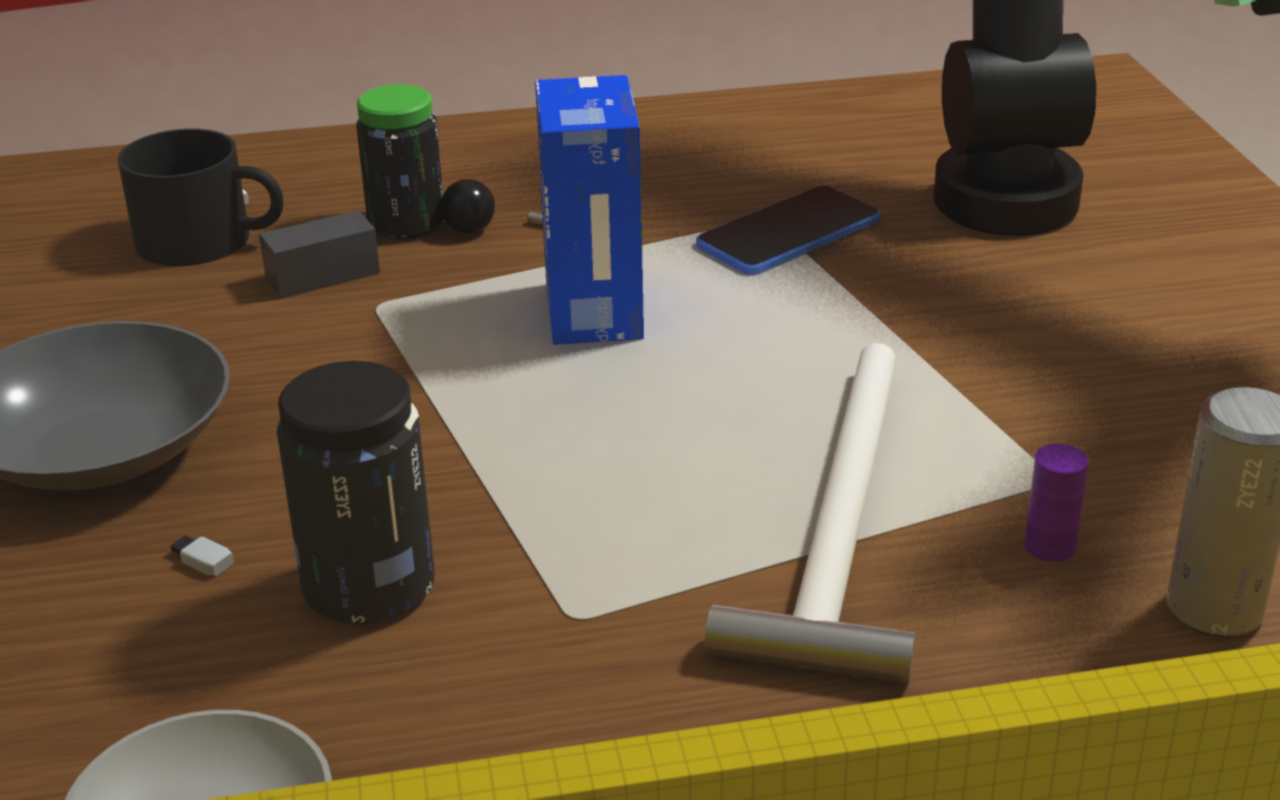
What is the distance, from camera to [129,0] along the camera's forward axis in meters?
4.125

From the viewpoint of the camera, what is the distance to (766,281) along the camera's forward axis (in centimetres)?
131.5

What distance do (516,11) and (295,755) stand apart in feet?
10.864

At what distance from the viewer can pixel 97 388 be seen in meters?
1.189

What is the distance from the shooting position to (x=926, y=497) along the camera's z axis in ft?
3.547

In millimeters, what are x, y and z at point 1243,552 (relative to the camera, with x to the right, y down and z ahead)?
(319, 81, 932)

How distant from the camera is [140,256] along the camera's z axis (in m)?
1.369

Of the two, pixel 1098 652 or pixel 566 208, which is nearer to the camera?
pixel 1098 652

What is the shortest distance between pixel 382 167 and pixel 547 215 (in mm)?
216

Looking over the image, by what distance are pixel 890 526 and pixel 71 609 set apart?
0.480 metres

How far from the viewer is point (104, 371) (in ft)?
3.918

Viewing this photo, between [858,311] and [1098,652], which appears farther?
[858,311]

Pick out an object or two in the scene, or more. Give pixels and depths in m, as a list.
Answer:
- mug [193, 201]: 1.330 m
- hammer [829, 562]: 0.988 m

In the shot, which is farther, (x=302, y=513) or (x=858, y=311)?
(x=858, y=311)

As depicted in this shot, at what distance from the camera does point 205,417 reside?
1.096m

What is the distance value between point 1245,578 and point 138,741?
0.583 meters

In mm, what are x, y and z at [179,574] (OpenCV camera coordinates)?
(-270, 102, 1033)

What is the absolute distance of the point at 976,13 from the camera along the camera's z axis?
52.79 inches
